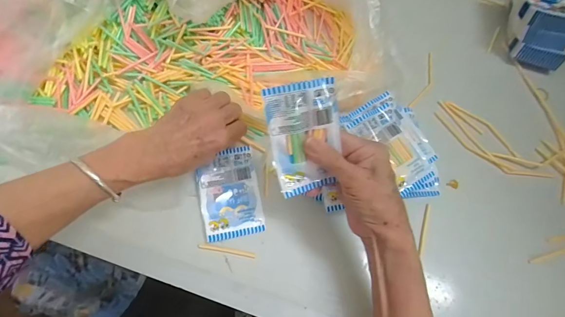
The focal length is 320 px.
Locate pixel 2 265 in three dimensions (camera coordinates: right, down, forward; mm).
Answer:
(-215, 82, 249)

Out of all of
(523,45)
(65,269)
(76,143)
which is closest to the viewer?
(76,143)

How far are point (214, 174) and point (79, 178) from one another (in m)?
0.143

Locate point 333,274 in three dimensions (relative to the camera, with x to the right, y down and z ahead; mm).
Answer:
(57, 128, 358)

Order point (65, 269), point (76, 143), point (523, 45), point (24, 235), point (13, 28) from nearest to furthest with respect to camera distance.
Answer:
point (24, 235), point (76, 143), point (13, 28), point (523, 45), point (65, 269)

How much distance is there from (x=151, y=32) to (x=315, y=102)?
0.290m

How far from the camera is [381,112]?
1.297 ft

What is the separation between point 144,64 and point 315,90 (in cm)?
27.5

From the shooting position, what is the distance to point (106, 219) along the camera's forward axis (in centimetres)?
35.1

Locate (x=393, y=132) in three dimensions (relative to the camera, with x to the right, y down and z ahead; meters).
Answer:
(0.134, -0.031, 0.390)

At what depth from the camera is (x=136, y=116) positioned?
1.378 feet

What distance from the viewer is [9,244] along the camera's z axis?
0.821ft

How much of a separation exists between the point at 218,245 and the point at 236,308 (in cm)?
6.8

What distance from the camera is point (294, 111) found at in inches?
11.26

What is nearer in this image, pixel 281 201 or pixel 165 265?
pixel 165 265

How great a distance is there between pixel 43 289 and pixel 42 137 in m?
0.703

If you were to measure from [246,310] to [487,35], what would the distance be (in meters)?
0.550

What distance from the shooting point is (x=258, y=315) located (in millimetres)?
339

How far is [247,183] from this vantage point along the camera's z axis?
394mm

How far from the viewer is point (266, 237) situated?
37.2 cm

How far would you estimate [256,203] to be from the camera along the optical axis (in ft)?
1.268

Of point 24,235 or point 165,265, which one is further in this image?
point 165,265

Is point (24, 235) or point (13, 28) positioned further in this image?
point (13, 28)
